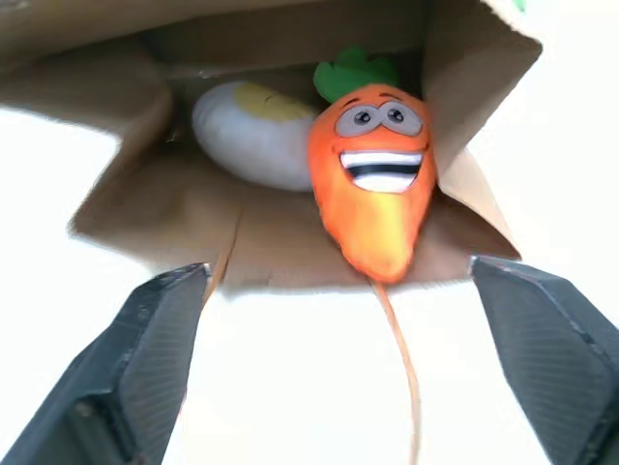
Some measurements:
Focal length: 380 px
the white-and-yellow toy at [253, 130] behind point [293, 379] (depth): 0.03m
the orange carrot at [372, 185] depth (from camera): 0.17m
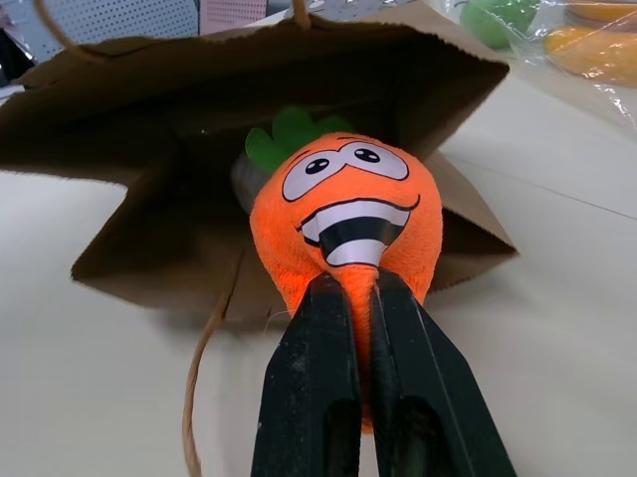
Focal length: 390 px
the orange carrot plush toy at [342, 215] depth (from camera): 0.10m
